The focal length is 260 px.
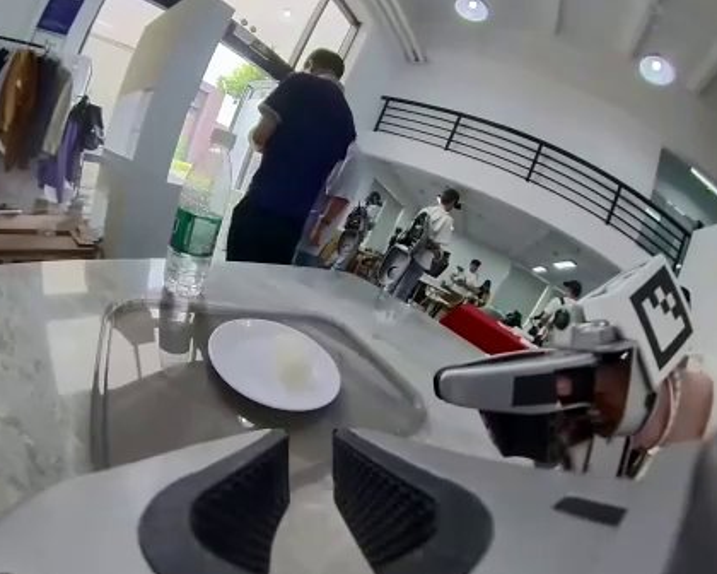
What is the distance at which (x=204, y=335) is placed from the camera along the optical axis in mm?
260

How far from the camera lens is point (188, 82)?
3.407ft

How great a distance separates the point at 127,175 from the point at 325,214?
118.6cm

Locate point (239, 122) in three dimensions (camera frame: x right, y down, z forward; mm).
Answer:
(-1803, -2719, 3468)

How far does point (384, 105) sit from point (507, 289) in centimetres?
486.7

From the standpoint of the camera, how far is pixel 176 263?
28.7cm

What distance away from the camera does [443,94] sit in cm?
434.6

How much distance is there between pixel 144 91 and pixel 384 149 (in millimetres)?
4425

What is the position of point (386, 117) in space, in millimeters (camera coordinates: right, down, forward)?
(677, -3445, 4794)

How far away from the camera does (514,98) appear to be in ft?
12.684

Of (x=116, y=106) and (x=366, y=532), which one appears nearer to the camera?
(x=366, y=532)

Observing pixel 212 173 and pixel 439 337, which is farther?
pixel 439 337

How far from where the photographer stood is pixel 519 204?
3.925 m

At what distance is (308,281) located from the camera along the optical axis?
0.658 metres

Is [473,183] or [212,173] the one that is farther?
[473,183]

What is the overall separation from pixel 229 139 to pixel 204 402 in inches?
12.22

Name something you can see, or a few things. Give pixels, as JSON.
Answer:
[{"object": "water bottle", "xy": [192, 241]}]

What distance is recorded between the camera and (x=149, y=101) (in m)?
0.929
